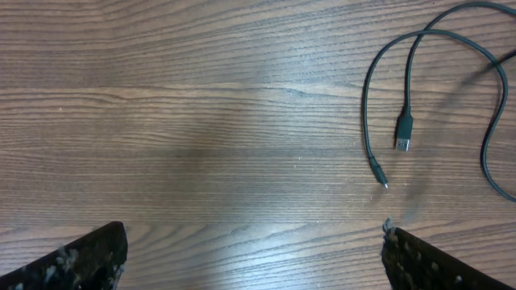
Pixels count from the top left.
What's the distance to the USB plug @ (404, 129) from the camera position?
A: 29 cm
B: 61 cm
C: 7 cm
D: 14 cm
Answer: A
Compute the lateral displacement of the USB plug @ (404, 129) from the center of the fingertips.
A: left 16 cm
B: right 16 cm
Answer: B
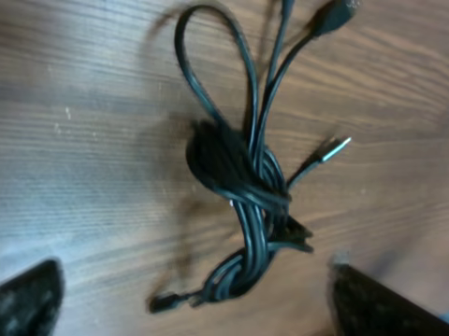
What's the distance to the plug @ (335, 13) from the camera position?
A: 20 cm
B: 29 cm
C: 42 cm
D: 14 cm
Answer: A
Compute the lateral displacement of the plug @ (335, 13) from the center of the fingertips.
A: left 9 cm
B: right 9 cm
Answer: B
